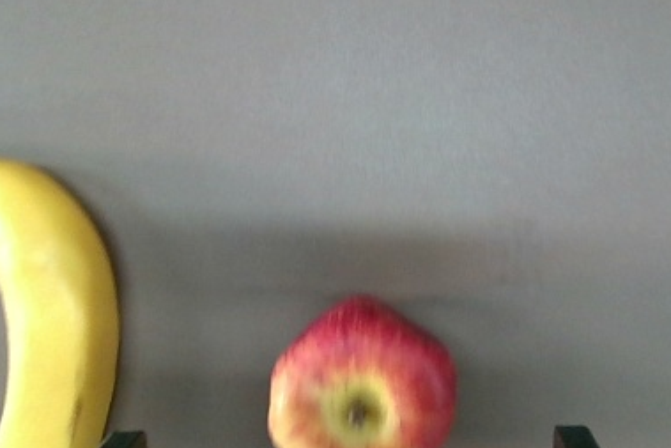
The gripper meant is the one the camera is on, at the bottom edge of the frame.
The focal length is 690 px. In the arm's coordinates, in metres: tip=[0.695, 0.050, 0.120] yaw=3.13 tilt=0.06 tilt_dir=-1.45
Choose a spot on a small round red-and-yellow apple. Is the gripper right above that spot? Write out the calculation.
Small round red-and-yellow apple: pixel (362, 395)
Going straight down, the gripper lands at: (374, 343)
Error right in the picture ≈ -0.005 m
Error up in the picture ≈ -0.019 m
Picture right, in the arm's axes = (cos(yaw), sin(yaw)) = (cos(3.13), sin(3.13)) = (-1.000, 0.012)
Picture up, in the arm's axes = (-sin(yaw), cos(yaw)) = (-0.012, -1.000)
Move = error right × picture right + error up × picture up = -0.005 × (-1.000, 0.012) + (-0.019) × (-0.012, -1.000) = (0.005, 0.019) m
New position = tip + move = (0.695, 0.050) + (0.005, 0.019) = (0.700, 0.069) m
Distance to move = √(0.005² + 0.019²) = 0.01965 m
Lined up (within 0.02 m)? 0.01965 < 0.02, so yes
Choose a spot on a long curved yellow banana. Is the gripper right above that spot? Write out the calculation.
Long curved yellow banana: pixel (36, 339)
Going straight down, the gripper lands at: (374, 343)
Error right in the picture ≈ -0.132 m
Error up in the picture ≈ 0.001 m
Picture right, in the arm's axes = (cos(yaw), sin(yaw)) = (cos(3.13), sin(3.13)) = (-1.000, 0.012)
Picture up, in the arm's axes = (-sin(yaw), cos(yaw)) = (-0.012, -1.000)
Move = error right × picture right + error up × picture up = -0.132 × (-1.000, 0.012) + 0.001 × (-0.012, -1.000) = (0.132, -0.003) m
New position = tip + move = (0.695, 0.050) + (0.132, -0.003) = (0.827, 0.047) m
Distance to move = √(0.132² + (-0.003)²) = 0.132 m
Lined up (within 0.02 m)? 0.132 ≥ 0.02, so no
